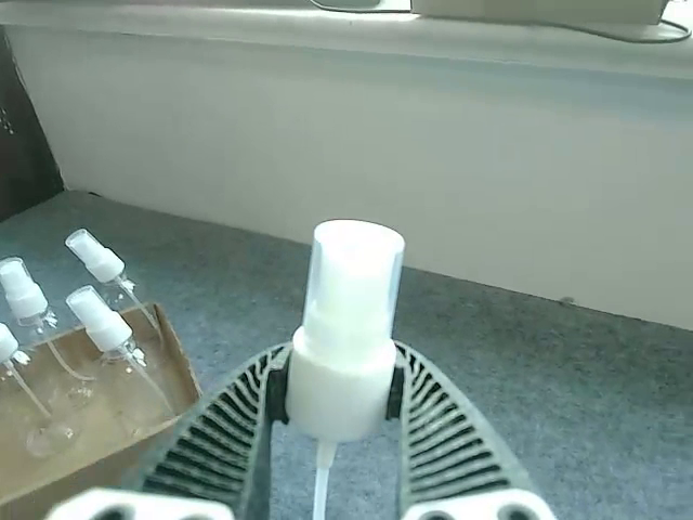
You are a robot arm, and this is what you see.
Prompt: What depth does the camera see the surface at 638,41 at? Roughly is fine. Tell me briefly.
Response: The surface at 638,41 appears at a camera distance of 35 centimeters.

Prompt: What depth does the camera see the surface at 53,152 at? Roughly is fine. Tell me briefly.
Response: The surface at 53,152 appears at a camera distance of 72 centimeters.

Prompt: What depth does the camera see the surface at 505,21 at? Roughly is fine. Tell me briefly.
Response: The surface at 505,21 appears at a camera distance of 37 centimeters.

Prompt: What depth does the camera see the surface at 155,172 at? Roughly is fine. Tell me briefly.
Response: The surface at 155,172 appears at a camera distance of 65 centimeters.

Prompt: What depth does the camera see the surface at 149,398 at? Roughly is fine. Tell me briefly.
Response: The surface at 149,398 appears at a camera distance of 39 centimeters.

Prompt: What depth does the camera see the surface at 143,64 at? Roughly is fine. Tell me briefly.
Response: The surface at 143,64 appears at a camera distance of 57 centimeters.

